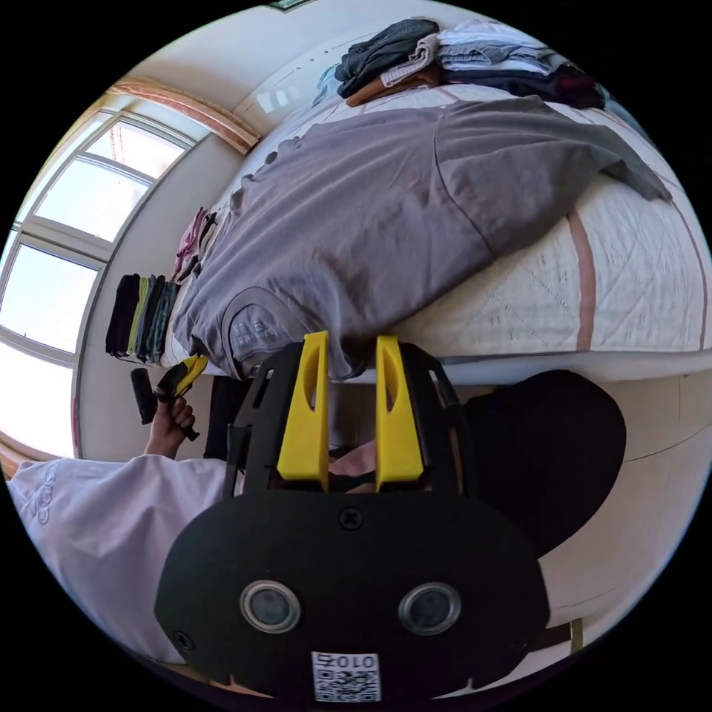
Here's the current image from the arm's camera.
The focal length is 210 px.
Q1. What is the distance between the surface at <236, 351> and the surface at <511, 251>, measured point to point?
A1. Close to 33.4 centimetres.

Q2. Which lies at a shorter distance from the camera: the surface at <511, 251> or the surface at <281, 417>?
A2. The surface at <281, 417> sits closer.

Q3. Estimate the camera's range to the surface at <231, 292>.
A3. I'd estimate 27.3 centimetres.

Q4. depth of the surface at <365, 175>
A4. Roughly 15.6 centimetres.

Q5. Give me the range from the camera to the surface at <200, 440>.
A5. It's about 122.4 centimetres away.

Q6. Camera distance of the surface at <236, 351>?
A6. Around 27.8 centimetres.

